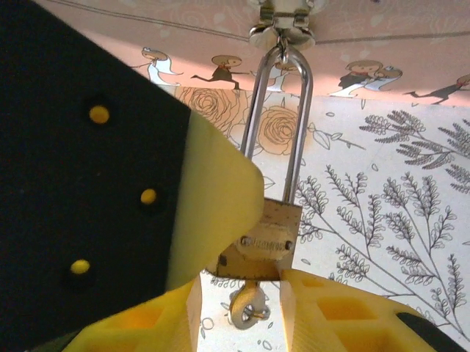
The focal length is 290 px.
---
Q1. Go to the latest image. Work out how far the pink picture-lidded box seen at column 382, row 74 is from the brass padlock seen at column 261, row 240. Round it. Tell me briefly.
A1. Around 9 centimeters, point to point.

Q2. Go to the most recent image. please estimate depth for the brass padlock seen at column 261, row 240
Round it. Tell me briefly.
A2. Roughly 9 centimeters.

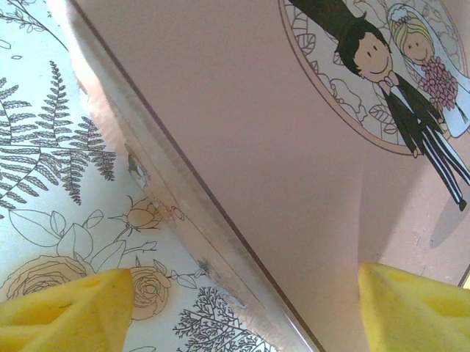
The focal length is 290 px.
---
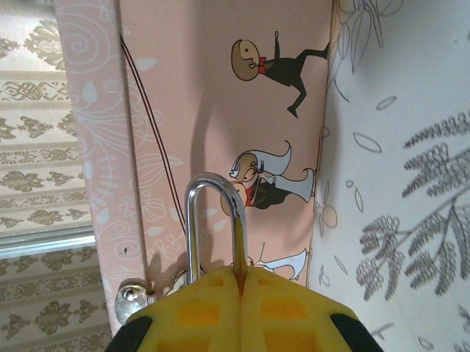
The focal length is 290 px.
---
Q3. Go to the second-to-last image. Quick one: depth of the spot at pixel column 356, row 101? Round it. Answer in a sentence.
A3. I'd estimate 11 centimeters.

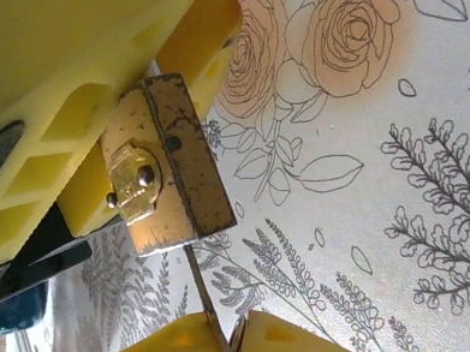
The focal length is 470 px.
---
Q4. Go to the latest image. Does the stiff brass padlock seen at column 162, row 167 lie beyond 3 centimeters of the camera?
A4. Yes.

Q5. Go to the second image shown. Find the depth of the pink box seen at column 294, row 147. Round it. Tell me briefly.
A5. Looks like 10 centimeters.

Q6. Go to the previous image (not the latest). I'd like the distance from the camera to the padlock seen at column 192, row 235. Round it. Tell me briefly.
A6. About 9 centimeters.

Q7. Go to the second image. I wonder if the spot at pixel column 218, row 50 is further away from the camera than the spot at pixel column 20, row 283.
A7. No.

